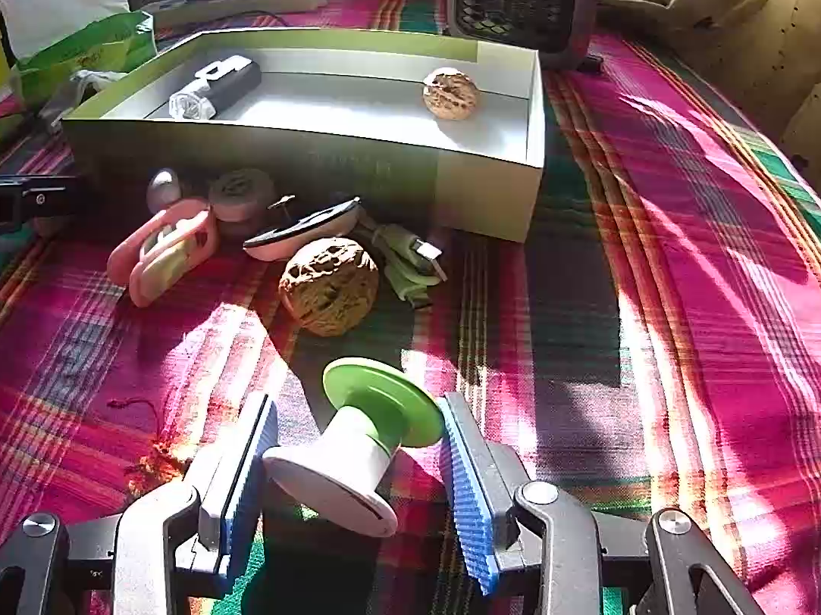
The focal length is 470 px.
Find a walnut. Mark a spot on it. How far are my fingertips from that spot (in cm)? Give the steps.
Where the fingertips would meet: pixel (353, 416), depth ≈ 12.9 cm
Walnut: pixel (330, 280), depth ≈ 13.6 cm
Forward = object depth - fingertip depth = 13.6 - 12.9 = 0.7 cm
Right of the fingertips ≈ -0.7 cm
Down from the fingertips ≈ -3.9 cm
Straight-line distance = √(forward² + right² + down²) = √(0.7² + (-0.7)² + (-3.9)²) = 4.0 cm
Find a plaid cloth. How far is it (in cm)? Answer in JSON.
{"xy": [688, 338], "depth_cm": 13.8}
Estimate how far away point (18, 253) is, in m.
0.194
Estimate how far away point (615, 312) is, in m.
0.150
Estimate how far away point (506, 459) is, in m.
0.089
